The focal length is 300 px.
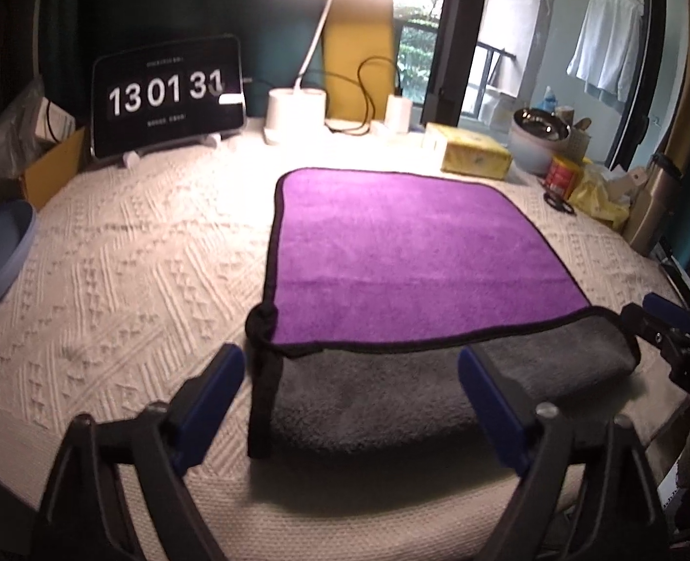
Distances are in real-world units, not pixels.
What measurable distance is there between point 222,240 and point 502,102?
7.884ft

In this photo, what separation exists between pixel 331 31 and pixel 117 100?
0.349 m

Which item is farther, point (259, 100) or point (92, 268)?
point (259, 100)

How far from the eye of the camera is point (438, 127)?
40.1 centimetres

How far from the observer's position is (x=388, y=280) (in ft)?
0.715

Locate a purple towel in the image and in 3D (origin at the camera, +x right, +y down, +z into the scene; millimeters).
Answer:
(400, 251), at (46, -24, 244)

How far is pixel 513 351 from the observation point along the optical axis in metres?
0.171

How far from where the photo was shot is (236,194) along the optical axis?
0.289m

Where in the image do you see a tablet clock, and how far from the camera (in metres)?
[169, 95], 0.327 metres

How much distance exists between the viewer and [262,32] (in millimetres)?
343

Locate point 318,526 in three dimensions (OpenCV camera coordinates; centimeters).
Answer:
(-1.3, 11.4, 10.4)

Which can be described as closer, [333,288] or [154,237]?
[333,288]

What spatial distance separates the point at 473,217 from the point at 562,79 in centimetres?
251.7

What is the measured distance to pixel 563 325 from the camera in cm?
19.3

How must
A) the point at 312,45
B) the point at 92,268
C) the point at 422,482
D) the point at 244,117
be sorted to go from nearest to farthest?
the point at 422,482 < the point at 92,268 < the point at 312,45 < the point at 244,117

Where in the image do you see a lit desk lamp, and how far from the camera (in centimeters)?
[298,119], 40.7 centimeters

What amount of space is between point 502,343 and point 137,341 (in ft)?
0.786

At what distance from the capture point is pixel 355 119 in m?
0.485

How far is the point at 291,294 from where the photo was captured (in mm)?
199

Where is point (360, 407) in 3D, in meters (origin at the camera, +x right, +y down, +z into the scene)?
(0.007, 0.061, 0.135)
